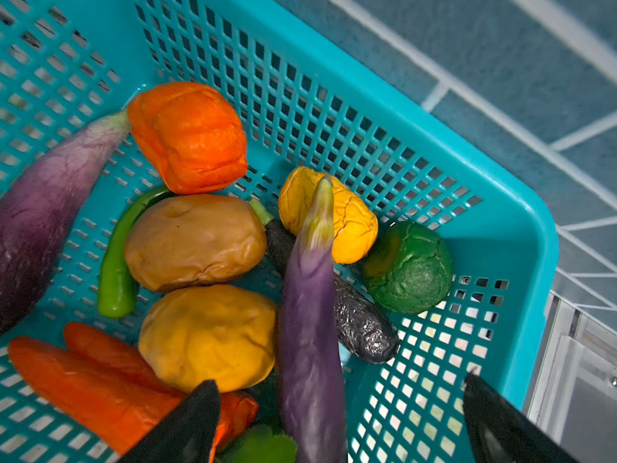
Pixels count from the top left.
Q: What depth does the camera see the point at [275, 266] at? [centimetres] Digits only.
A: 21
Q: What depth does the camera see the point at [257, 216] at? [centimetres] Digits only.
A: 20
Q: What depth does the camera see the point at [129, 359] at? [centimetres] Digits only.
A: 18
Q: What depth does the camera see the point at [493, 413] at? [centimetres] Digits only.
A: 6
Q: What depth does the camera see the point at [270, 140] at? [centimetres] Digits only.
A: 23
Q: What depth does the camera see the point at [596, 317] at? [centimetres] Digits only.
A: 23
